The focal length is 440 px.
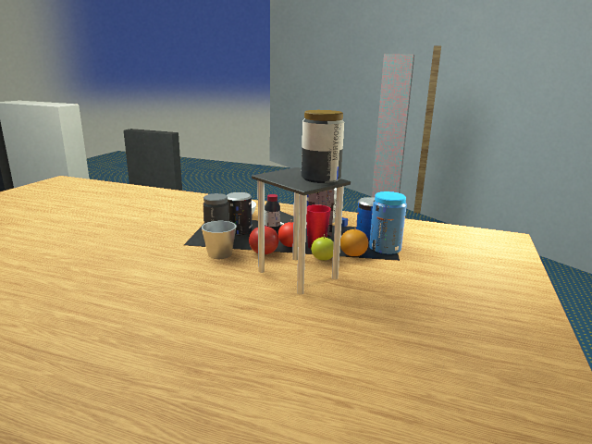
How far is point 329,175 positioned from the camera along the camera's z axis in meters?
0.907

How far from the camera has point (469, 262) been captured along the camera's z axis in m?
1.120

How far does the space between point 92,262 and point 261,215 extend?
1.452 ft

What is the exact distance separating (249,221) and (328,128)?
472 mm

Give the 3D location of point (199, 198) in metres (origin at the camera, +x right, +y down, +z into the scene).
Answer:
(-0.353, -0.086, 1.591)

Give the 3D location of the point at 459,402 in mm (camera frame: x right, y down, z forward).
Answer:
(243, 269, 648)

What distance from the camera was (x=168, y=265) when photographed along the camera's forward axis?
1.064 meters

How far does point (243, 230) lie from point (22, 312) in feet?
1.886

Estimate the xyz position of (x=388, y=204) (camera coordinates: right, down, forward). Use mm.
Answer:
(235, -43, 1101)

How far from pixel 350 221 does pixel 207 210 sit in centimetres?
47.1

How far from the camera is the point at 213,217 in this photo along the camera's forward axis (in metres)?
1.160

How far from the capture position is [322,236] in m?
1.153

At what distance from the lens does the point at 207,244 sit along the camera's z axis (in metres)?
1.092

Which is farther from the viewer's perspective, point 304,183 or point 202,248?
point 202,248

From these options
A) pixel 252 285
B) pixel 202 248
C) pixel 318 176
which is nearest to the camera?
pixel 318 176

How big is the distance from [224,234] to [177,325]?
30.2 centimetres

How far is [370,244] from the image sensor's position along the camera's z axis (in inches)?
46.11

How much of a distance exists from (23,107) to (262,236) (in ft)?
6.639

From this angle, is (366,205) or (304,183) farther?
(366,205)

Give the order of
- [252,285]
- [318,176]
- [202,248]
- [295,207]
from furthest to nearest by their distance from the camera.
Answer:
[202,248]
[295,207]
[252,285]
[318,176]

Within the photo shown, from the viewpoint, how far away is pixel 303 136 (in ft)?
2.965

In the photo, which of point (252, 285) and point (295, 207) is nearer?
point (252, 285)

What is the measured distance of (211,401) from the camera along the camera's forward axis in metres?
0.638
